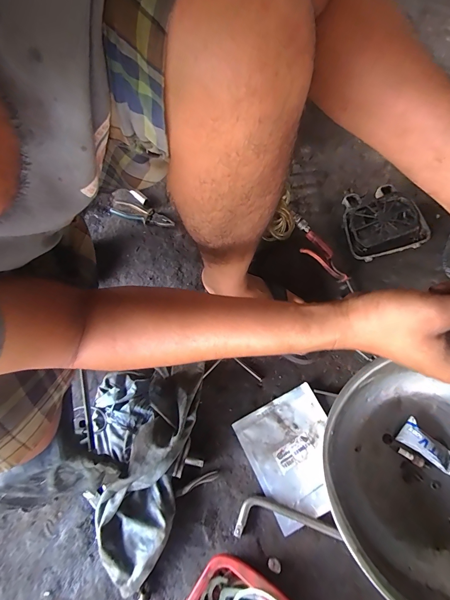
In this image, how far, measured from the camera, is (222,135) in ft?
0.637

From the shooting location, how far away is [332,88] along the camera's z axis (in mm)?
301

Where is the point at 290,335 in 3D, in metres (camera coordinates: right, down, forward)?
(0.060, 0.032, 0.282)

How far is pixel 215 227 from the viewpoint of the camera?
0.313 m

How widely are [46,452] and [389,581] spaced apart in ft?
1.557

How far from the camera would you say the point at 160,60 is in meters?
0.158

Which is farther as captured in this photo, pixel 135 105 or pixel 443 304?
pixel 443 304

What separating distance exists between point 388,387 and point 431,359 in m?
0.348

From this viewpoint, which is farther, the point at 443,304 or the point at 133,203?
the point at 133,203

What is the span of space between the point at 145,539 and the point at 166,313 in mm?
402

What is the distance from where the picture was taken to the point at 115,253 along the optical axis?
29.43 inches

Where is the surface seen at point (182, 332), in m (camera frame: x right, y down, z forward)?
(-0.042, 0.031, 0.300)

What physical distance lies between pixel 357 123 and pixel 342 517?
1.609ft

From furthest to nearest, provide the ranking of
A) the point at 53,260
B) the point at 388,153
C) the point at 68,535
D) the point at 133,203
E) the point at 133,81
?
1. the point at 133,203
2. the point at 68,535
3. the point at 53,260
4. the point at 388,153
5. the point at 133,81

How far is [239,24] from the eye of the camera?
152 mm

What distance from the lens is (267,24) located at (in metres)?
0.156

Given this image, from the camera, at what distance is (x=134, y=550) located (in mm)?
477

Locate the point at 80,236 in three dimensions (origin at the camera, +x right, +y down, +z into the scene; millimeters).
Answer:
(-193, -85, 415)

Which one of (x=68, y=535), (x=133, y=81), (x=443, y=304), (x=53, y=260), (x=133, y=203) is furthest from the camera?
(x=133, y=203)

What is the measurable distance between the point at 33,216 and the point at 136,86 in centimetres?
11.6

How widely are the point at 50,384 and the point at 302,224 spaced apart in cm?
56.3

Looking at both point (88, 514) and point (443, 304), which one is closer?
point (443, 304)

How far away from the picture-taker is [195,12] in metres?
0.147
